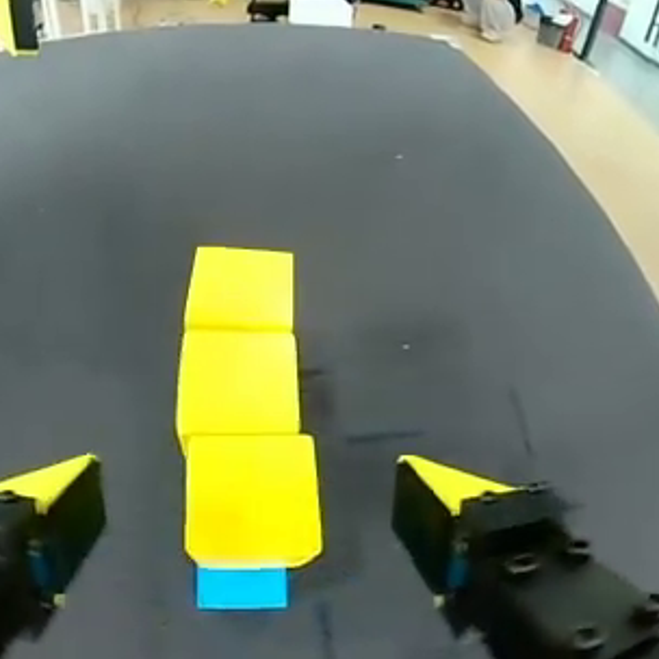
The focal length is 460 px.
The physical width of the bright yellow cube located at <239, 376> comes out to 3.0 centimeters.
